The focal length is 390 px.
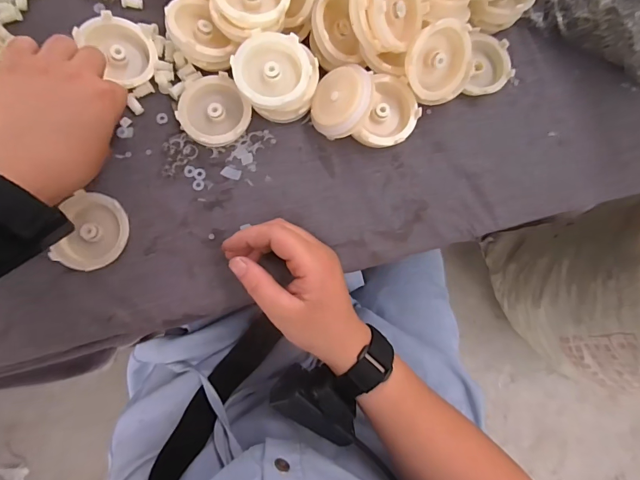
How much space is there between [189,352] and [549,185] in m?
0.383

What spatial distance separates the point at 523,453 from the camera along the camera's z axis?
3.332ft

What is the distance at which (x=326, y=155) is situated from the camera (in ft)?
1.122

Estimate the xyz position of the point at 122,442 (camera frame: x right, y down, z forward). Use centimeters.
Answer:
(-20.3, 20.8, 40.2)

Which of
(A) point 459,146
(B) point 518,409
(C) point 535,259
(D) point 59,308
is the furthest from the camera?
(B) point 518,409

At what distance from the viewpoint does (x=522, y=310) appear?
931 millimetres

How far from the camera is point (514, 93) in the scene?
0.367 m

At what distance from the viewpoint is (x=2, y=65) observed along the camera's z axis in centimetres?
23.9

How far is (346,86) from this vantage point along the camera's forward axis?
307mm

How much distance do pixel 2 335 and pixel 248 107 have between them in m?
0.255

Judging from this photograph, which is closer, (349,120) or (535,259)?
(349,120)

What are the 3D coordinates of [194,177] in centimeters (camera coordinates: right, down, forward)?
(-10.5, -5.3, 32.8)

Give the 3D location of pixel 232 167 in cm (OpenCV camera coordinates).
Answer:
(-7.4, -6.2, 33.1)

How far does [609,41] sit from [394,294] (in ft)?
1.055

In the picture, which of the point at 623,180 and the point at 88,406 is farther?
the point at 88,406

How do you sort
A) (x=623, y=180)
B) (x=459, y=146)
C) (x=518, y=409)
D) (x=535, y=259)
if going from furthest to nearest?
(x=518, y=409) → (x=535, y=259) → (x=623, y=180) → (x=459, y=146)

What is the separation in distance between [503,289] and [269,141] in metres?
0.863

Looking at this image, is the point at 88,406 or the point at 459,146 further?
the point at 88,406

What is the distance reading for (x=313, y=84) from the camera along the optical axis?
31.3 centimetres

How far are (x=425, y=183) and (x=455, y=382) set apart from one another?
0.799 feet

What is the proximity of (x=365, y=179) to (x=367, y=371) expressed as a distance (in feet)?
0.519

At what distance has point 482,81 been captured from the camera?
1.188 feet

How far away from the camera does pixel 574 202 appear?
14.43 inches
